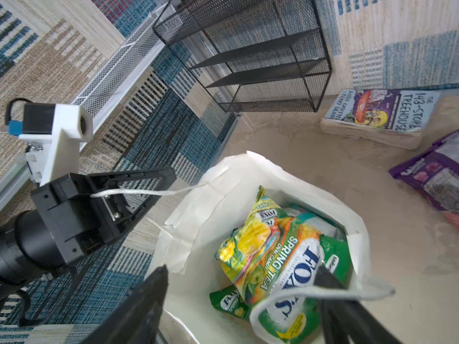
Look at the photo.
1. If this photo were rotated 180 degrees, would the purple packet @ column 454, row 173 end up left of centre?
yes
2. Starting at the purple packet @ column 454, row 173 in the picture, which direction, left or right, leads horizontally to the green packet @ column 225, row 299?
left
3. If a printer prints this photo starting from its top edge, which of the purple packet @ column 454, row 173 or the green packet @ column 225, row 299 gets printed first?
the purple packet
